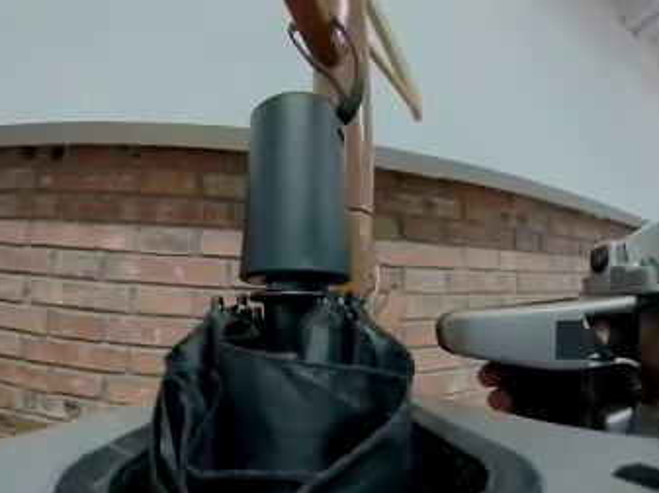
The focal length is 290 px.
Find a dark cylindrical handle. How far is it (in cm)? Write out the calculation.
Position in the image: (298, 190)
Opposite edges: (247, 189), (345, 189)
Span in pixels = 345 - 247 = 98 px
Actual span ≈ 3.3 cm
Depth = focal length × actual span / span in pixels = 290 × 3.3 / 98 = 9.8 cm
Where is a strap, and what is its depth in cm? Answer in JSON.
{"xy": [341, 73], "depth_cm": 13.9}
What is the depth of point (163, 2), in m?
0.43
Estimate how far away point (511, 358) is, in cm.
12.7
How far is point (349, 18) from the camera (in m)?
0.14
